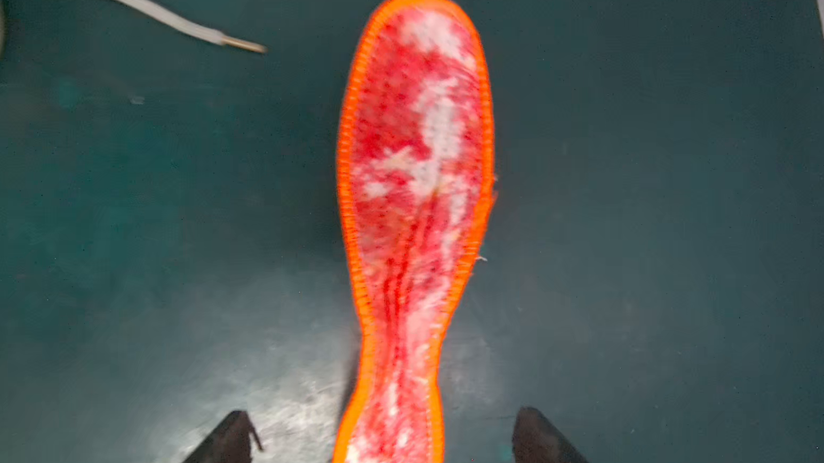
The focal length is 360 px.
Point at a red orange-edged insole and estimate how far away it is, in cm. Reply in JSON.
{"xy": [417, 121], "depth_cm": 17.1}
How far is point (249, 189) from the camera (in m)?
0.182
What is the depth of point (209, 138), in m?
0.180
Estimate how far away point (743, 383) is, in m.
0.209
